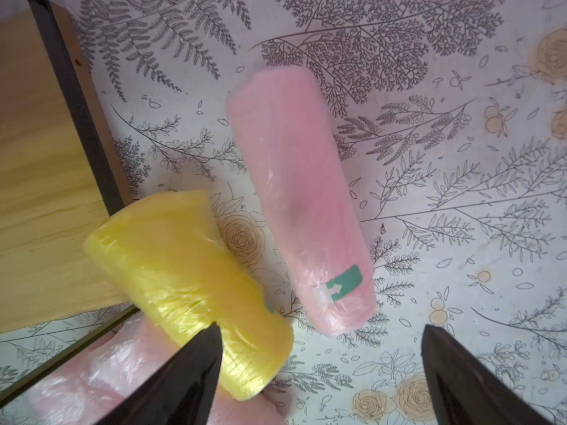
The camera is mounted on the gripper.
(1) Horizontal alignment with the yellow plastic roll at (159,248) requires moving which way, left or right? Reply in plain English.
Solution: It's left for the yellow plastic roll at (159,248).
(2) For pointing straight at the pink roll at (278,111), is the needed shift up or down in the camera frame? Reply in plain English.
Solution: Up from the camera's view.
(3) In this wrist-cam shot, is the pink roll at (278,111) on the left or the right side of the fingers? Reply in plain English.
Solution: From what I can see, left.
